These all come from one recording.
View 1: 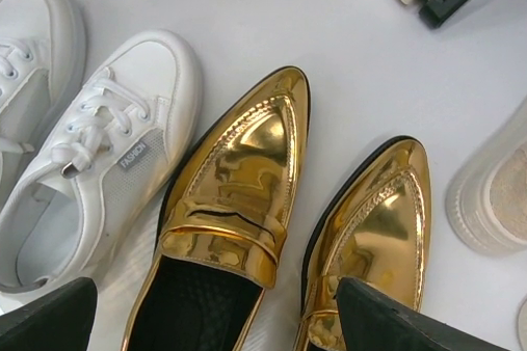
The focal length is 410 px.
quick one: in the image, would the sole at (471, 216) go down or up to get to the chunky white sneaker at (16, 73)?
Up.
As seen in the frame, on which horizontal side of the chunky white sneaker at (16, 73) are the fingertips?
Right.
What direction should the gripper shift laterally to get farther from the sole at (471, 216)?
Left.
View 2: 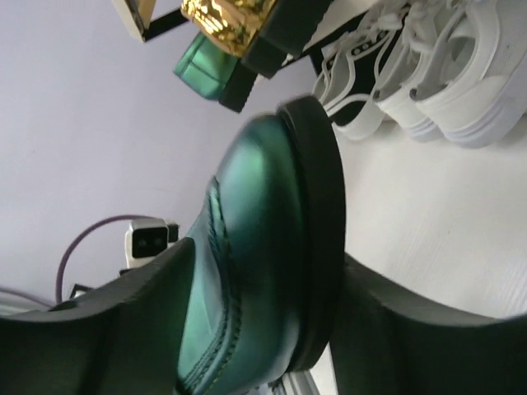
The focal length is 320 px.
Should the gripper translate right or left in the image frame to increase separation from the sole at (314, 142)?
Left.
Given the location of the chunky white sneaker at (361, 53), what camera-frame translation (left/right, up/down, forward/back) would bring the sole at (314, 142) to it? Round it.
Right by 13 cm; up by 20 cm; forward by 37 cm.
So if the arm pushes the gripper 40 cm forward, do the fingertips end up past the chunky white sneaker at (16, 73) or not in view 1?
Yes.
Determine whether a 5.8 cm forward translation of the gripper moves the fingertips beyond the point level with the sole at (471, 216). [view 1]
No.
